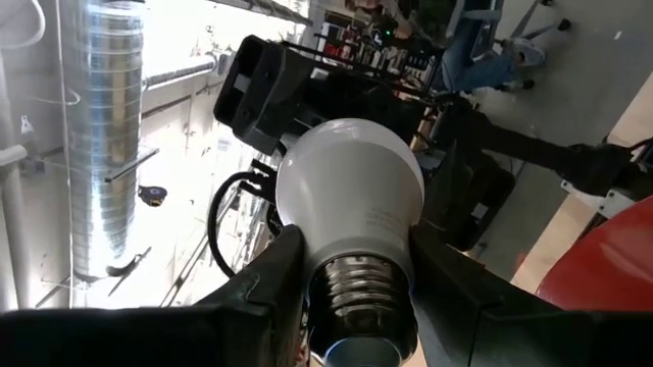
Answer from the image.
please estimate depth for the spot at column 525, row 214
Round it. around 82 in
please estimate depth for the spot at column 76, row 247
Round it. around 105 in
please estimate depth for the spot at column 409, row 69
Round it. around 109 in
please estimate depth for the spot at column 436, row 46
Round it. around 83 in
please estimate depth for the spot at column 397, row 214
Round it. around 4 in
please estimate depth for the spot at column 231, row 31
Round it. around 176 in
